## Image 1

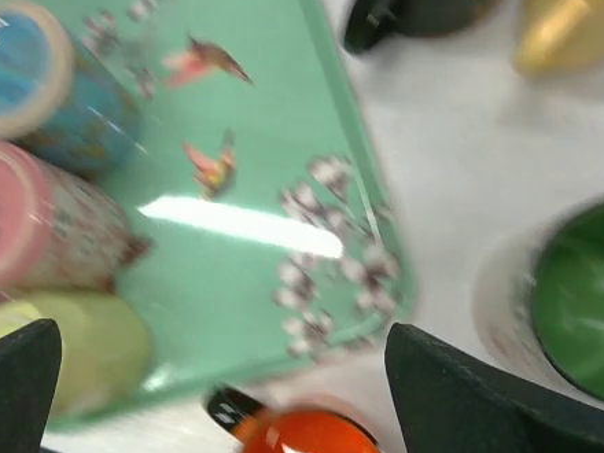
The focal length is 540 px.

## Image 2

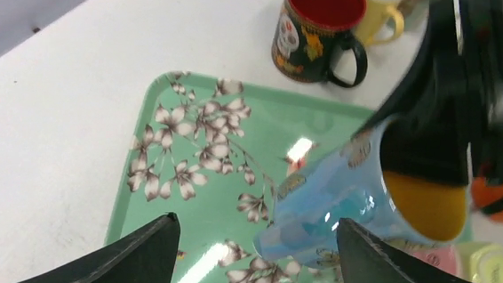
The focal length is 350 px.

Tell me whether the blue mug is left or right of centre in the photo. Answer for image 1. left
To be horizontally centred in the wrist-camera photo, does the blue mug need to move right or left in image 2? left
